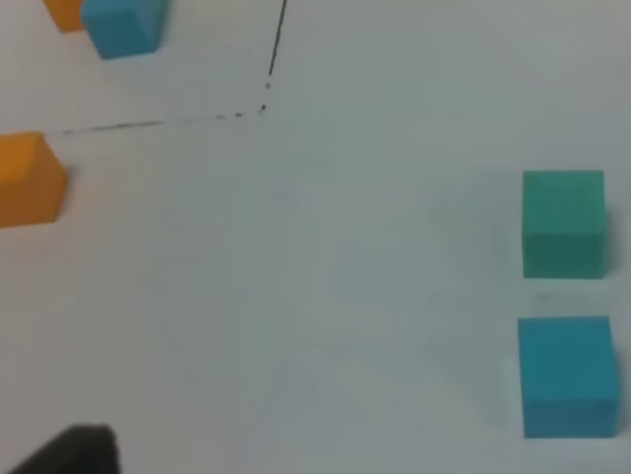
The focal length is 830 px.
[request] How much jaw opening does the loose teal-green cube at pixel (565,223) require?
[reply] 41 mm
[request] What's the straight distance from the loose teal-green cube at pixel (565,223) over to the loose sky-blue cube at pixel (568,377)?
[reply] 85 mm
